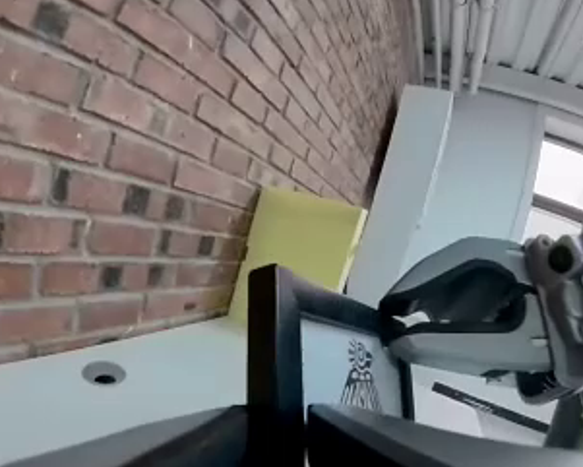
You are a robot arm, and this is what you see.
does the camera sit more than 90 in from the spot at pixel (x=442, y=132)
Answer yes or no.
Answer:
No.
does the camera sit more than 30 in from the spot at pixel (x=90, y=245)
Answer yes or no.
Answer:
No.
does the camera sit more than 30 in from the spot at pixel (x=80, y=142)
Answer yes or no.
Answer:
No.
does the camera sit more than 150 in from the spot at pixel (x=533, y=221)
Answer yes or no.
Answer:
No.
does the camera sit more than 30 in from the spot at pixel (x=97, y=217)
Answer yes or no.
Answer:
No.
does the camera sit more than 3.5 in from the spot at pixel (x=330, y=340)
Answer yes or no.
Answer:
Yes.
